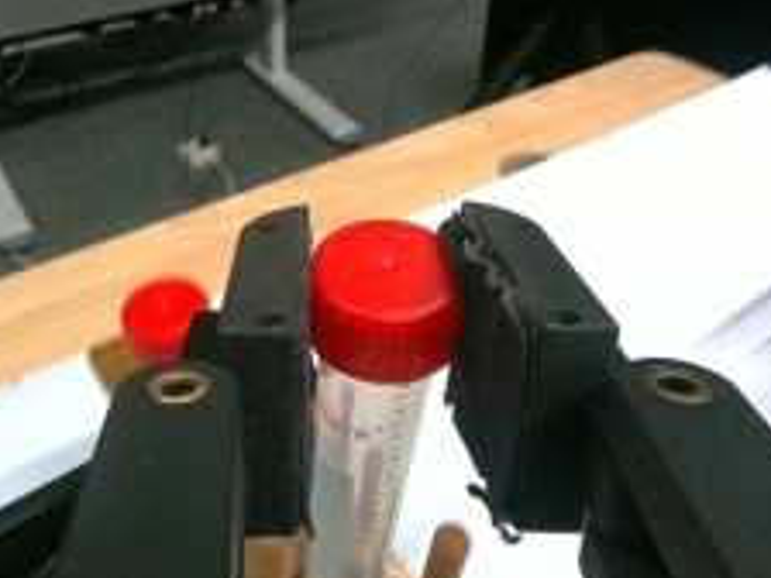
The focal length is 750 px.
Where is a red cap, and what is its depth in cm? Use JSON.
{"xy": [387, 297], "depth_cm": 8.8}
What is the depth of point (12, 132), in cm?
173.4
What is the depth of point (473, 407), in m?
0.09
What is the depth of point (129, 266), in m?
0.42
